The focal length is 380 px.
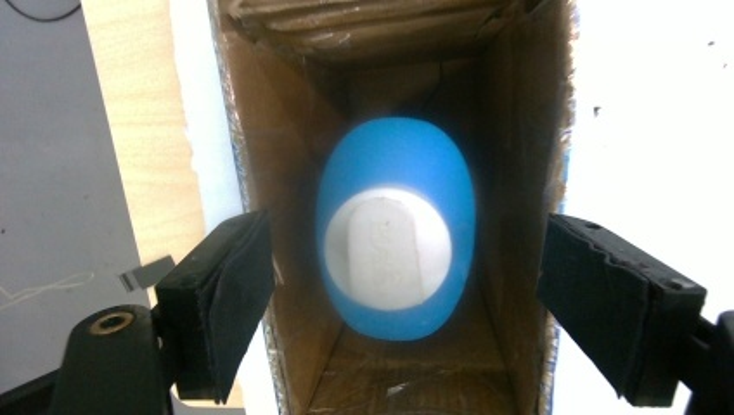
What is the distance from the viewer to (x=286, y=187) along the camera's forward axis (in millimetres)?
151

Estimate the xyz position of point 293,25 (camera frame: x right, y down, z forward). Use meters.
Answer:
(-0.026, -0.067, 0.137)

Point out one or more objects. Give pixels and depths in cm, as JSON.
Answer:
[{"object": "corrugated cardboard box", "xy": [277, 130], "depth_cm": 14.5}]

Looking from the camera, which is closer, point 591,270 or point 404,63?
point 591,270

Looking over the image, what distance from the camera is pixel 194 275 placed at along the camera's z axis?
0.07m

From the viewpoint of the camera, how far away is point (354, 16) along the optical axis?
0.452ft

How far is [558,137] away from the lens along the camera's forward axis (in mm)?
106

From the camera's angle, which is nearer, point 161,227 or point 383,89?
point 383,89

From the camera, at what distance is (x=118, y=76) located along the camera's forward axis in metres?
0.30

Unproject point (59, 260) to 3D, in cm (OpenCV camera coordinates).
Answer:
(-85.8, 15.0, 104.2)

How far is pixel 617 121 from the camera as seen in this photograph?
10.00 inches

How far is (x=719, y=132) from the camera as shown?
24.8 cm

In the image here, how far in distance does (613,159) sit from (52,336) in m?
1.45

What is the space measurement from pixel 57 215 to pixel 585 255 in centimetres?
128.8

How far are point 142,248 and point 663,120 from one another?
1.386ft

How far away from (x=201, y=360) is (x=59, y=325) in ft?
4.52

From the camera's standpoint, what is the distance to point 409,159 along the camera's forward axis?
112mm

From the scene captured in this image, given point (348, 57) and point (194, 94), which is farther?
point (194, 94)
